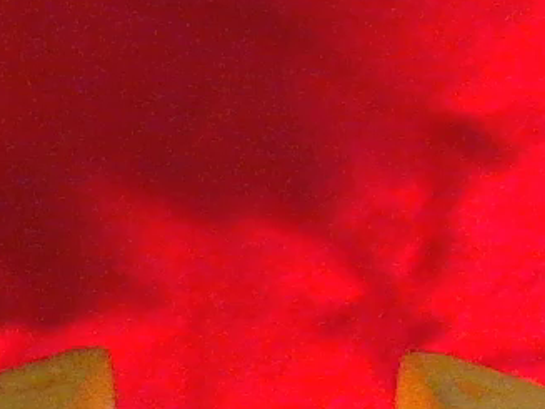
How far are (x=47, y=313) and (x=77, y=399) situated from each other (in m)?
0.041

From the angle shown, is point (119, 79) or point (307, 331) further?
point (307, 331)

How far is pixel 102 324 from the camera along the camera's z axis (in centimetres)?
11.7

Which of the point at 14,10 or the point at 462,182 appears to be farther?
the point at 462,182

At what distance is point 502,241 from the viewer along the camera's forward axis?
13.4 cm

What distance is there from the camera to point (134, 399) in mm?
123

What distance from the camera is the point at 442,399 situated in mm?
77

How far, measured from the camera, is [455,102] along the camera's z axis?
122mm

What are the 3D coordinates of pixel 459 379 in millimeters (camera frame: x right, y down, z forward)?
(23, 21, 82)

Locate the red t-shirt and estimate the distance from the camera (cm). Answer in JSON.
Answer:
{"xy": [212, 116], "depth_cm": 11.2}

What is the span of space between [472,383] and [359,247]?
0.046 metres

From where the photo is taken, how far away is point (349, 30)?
4.45 inches

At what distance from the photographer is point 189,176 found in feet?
0.372

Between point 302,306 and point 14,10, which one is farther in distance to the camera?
point 302,306

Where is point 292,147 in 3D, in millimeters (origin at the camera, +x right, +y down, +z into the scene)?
(4, -10, 117)

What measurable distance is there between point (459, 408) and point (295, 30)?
0.066 meters

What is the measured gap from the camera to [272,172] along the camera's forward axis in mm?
117

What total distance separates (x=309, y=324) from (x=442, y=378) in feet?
0.155
